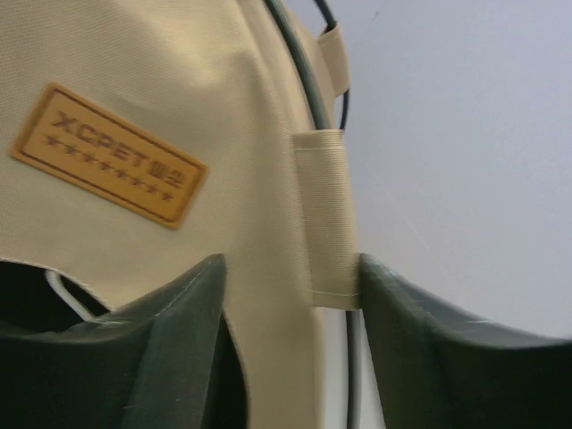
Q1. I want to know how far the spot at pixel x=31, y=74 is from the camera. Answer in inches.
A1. Roughly 5in.

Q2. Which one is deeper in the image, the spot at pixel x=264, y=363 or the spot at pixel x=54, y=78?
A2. The spot at pixel x=264, y=363.

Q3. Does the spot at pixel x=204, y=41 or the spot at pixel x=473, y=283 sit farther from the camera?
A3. The spot at pixel x=473, y=283.

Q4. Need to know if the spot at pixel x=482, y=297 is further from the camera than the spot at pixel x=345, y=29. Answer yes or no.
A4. No.

